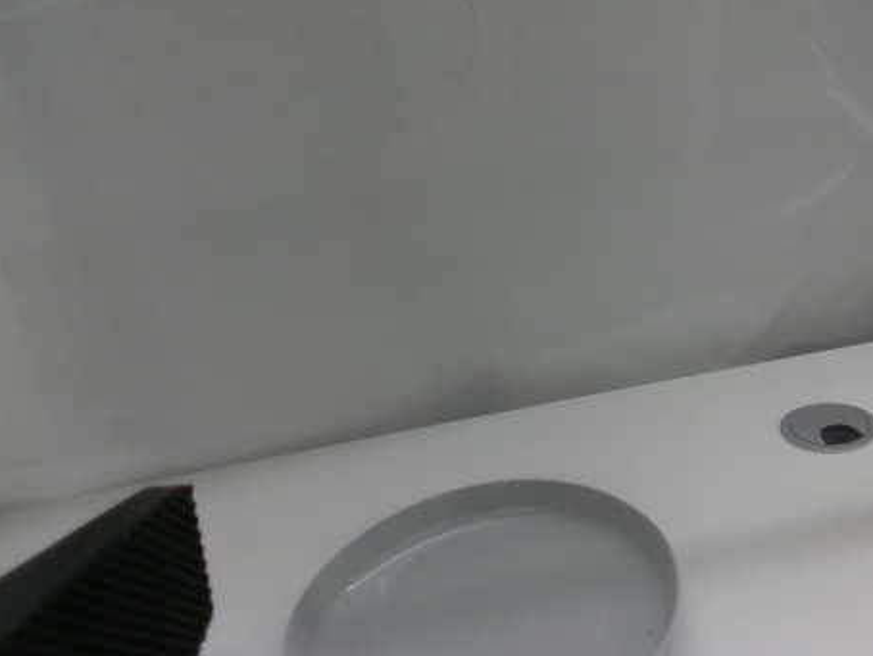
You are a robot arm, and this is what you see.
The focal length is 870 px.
Based on this wrist cam shot, is the grey bowl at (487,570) left of where the TCP is now? Return a boolean.
Answer: true
How far should the end effector advance along its axis to be level with the grey bowl? Measure in cm. Just the number.
Answer: 28.2
To center the gripper's aim on the grey bowl, which vertical direction in the camera picture?
Answer: down
